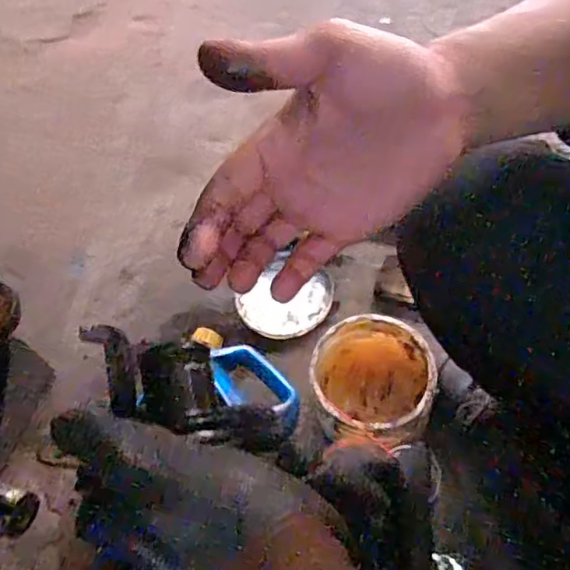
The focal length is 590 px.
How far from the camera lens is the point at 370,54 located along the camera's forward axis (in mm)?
272

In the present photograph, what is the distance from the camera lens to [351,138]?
0.970 ft

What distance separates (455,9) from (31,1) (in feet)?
3.349

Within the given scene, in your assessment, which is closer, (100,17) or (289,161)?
(289,161)

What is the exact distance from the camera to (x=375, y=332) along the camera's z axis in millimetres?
791

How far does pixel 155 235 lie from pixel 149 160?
24.3 cm

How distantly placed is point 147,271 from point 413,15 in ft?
2.584

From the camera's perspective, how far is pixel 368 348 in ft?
2.630

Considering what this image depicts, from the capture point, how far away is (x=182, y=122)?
1206 millimetres

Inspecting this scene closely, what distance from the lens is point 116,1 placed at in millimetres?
1465

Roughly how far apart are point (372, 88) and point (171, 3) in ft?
4.606

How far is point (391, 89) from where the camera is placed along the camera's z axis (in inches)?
11.21

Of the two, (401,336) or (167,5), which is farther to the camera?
(167,5)

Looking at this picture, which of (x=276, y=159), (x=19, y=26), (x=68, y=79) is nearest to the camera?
(x=276, y=159)

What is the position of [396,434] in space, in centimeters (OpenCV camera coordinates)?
(12.8, 17.2, 67.1)

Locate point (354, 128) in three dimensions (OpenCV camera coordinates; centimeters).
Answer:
(3.5, -7.8, 29.3)

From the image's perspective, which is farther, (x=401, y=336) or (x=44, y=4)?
(x=44, y=4)

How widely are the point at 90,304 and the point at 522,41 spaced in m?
0.816

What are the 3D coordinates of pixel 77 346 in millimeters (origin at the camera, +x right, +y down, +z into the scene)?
(-327, 96, 924)

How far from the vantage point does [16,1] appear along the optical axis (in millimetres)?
1459

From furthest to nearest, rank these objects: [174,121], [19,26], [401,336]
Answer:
[19,26] → [174,121] → [401,336]

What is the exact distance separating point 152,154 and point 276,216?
3.067 feet

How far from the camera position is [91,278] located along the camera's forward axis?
1020 millimetres
